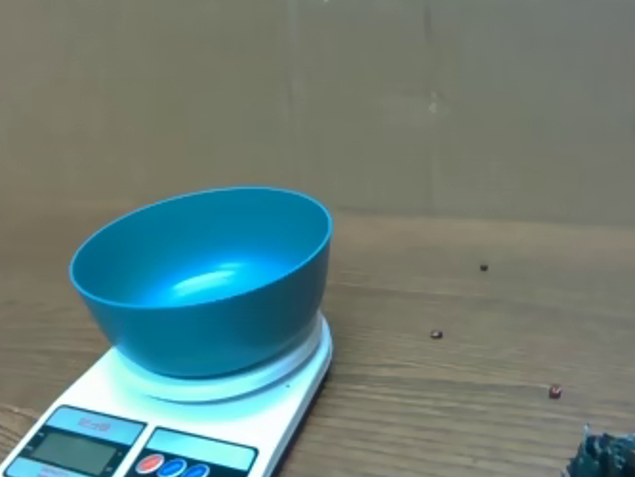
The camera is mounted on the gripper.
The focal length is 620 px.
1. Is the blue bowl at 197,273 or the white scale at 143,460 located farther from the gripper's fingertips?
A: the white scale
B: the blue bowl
B
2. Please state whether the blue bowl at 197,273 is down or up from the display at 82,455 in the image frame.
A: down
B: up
B
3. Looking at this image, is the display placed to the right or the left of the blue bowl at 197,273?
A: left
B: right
A
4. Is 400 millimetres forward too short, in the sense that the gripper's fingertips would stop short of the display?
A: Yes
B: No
B
